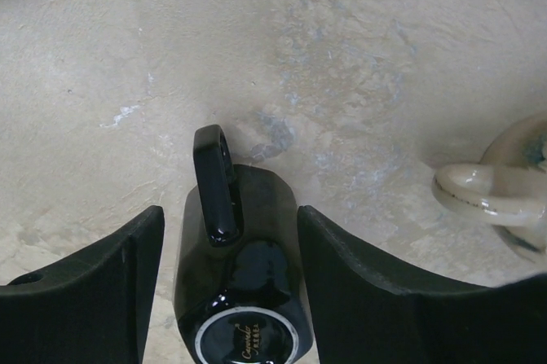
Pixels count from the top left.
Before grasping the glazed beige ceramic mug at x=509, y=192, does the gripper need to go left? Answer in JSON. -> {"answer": false}
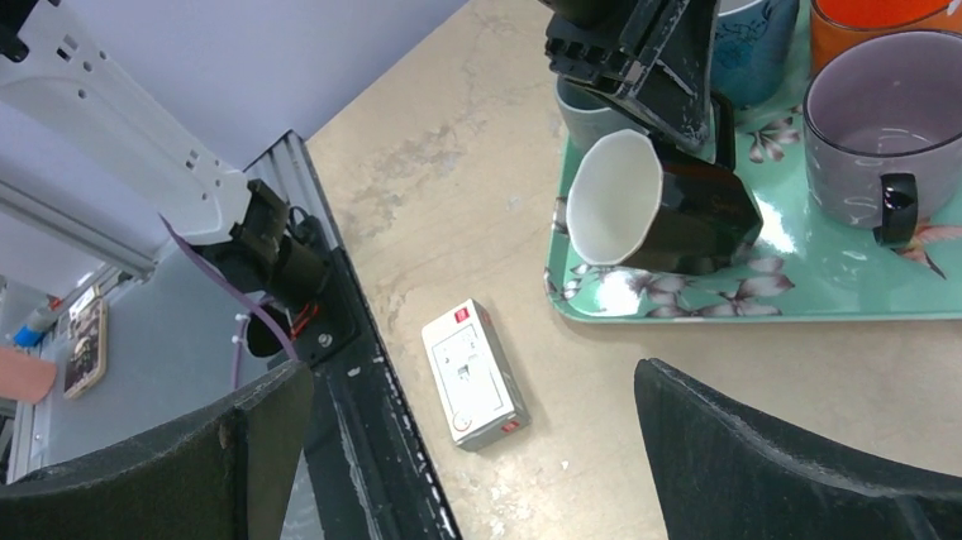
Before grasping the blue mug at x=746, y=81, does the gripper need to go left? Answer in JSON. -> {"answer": false}
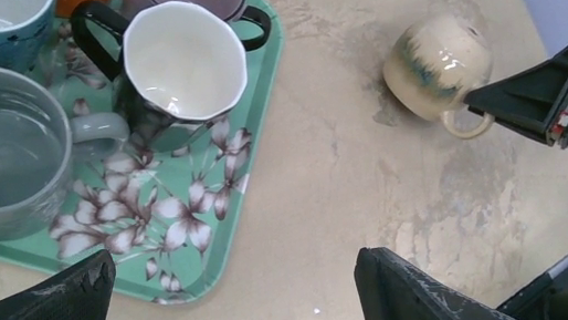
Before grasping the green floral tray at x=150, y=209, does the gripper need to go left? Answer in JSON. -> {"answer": true}
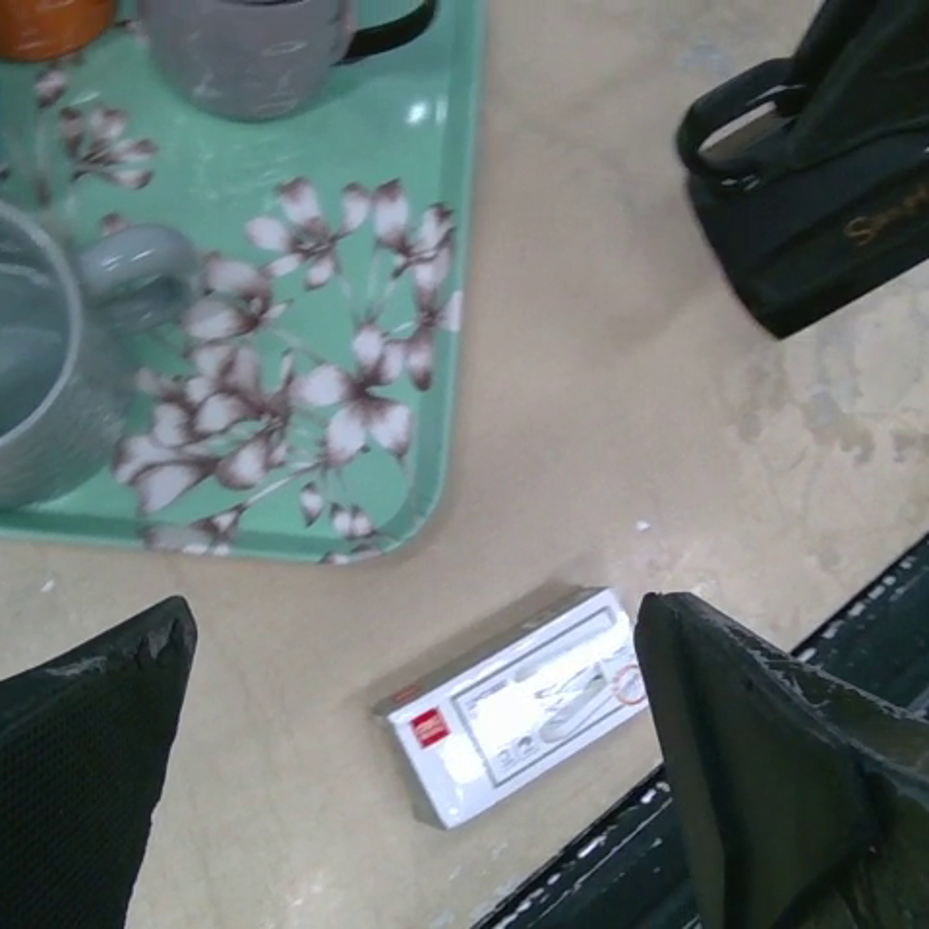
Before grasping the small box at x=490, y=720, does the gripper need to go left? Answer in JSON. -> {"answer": false}
